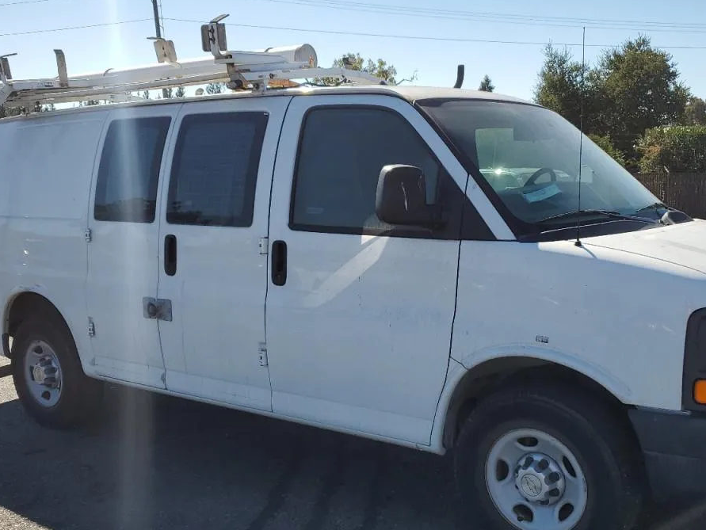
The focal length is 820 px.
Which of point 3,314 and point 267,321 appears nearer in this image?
point 267,321

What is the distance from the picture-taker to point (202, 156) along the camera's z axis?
4794mm

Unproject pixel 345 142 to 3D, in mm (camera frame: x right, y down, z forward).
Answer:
(-35, -632, 4279)

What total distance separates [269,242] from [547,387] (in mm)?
1694

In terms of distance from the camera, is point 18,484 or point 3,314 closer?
point 18,484

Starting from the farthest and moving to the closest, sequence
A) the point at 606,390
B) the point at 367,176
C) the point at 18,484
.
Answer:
the point at 18,484 → the point at 367,176 → the point at 606,390

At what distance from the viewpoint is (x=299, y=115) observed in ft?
14.6

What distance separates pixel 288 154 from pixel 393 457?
2.09 metres

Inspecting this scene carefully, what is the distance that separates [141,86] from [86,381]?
2037mm

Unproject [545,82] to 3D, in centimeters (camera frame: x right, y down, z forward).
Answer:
(911, -861, 3869)

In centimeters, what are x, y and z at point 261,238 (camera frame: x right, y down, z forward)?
(-49, -14, 443)

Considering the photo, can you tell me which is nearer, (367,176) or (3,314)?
(367,176)

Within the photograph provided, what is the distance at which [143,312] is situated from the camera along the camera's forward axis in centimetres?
503

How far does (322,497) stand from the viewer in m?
4.62

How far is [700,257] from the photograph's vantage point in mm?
3387

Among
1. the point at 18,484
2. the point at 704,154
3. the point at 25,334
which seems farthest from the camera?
the point at 704,154

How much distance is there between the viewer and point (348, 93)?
4296mm

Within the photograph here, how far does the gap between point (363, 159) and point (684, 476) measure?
7.01ft

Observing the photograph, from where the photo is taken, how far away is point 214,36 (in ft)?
16.0

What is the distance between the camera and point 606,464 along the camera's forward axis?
3.34 meters

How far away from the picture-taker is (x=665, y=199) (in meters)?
27.6

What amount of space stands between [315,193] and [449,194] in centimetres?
80

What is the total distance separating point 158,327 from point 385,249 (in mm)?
1719
